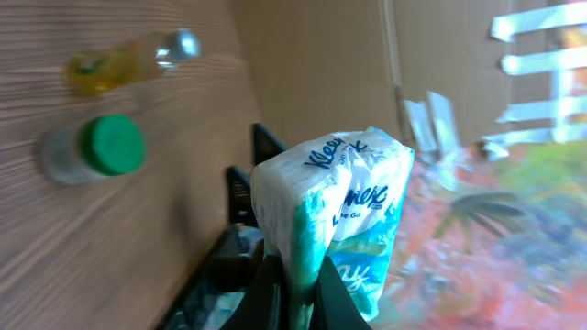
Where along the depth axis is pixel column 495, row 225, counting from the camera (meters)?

1.016 m

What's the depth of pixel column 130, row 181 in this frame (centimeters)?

43.1 cm

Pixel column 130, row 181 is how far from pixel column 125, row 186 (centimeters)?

1.2 cm

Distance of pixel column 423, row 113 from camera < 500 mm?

no

